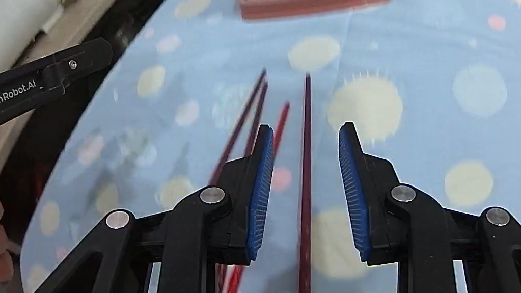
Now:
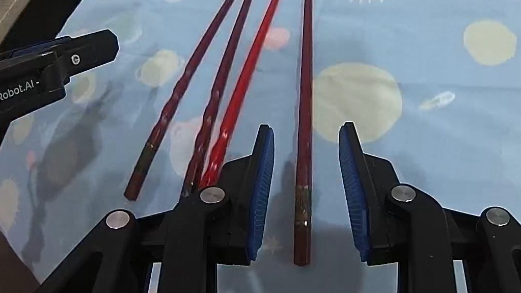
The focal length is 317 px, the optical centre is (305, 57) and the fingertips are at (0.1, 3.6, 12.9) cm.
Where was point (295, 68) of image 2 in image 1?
[297, 210]
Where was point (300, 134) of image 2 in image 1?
[301, 249]
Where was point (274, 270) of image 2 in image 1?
out of view
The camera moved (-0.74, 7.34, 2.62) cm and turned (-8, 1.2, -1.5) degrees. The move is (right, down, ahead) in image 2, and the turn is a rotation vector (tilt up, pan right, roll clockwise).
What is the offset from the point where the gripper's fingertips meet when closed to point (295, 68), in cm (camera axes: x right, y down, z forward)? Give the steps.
Match in image 1: (297, 210)
Lens distortion: too large to triangulate
Depth by eye ~ 19.4 cm
Right of the camera = (x - centre x) * depth / focal length = (295 - 305) * 19.4 / 317 = -0.6 cm
Down from the camera = (y - centre y) * depth / focal length = (68 - 57) * 19.4 / 317 = 0.7 cm
From the fingertips = (right, down, depth) - fingertips = (-0.6, 0.7, 19.4) - (0.1, 3.6, 12.9) = (-0.7, -2.9, 6.5) cm
Between the fingers? no
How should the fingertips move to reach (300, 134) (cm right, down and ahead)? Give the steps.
Match in image 1: (301, 249)
Lens distortion: too large to triangulate
Depth by eye ~ 16.6 cm
Right of the camera = (x - centre x) * depth / focal length = (300 - 305) * 16.6 / 317 = -0.3 cm
Down from the camera = (y - centre y) * depth / focal length = (134 - 57) * 16.6 / 317 = 4.0 cm
From the fingertips = (right, down, depth) - fingertips = (-0.3, 4.0, 16.6) - (0.1, 3.6, 12.9) = (-0.4, 0.4, 3.7) cm
Between the fingers? no
